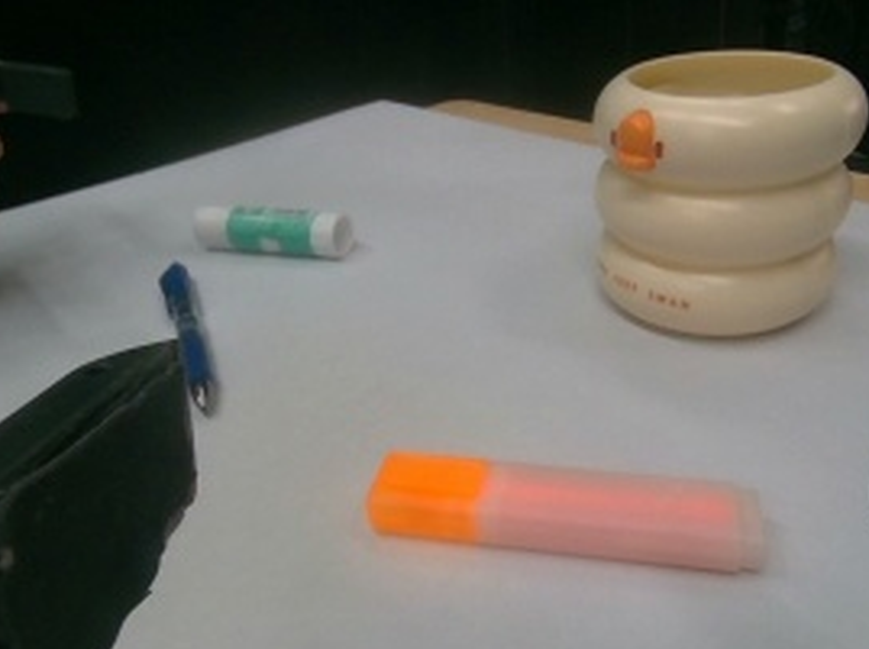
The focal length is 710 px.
gripper opening for the cream ringed cup: 9.6 cm
the orange highlighter grasp width: 2.5 cm
depth at the orange highlighter: 20.1 cm
longest extent of the orange highlighter: 11.3 cm
the cream ringed cup z distance from camera: 26.0 cm
